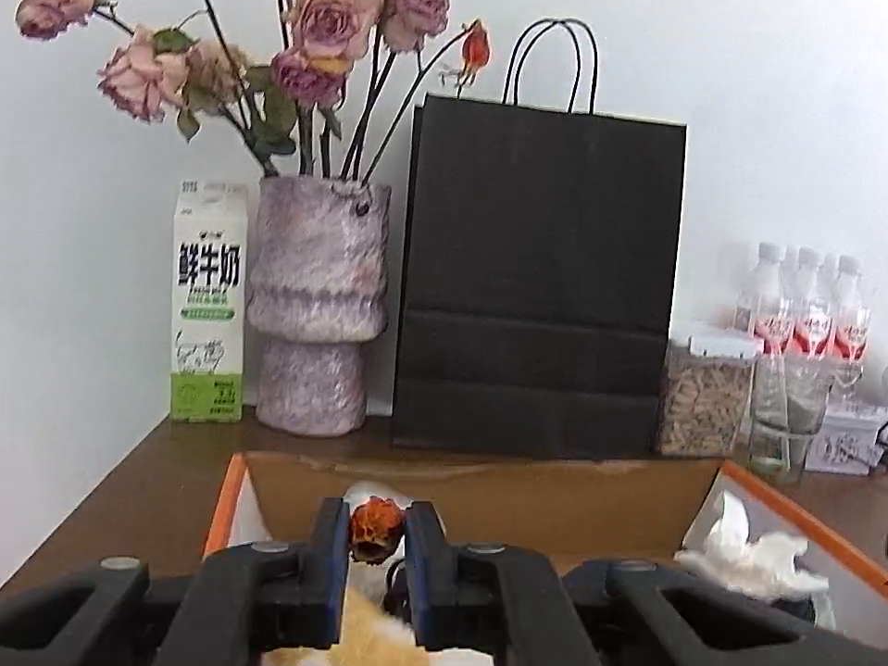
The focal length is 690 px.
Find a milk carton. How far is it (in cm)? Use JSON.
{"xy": [209, 301], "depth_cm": 65.7}
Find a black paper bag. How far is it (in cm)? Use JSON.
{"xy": [538, 282], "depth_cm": 63.1}
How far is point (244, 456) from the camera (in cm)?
40.9
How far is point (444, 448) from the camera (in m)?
0.66
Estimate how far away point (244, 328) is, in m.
0.67
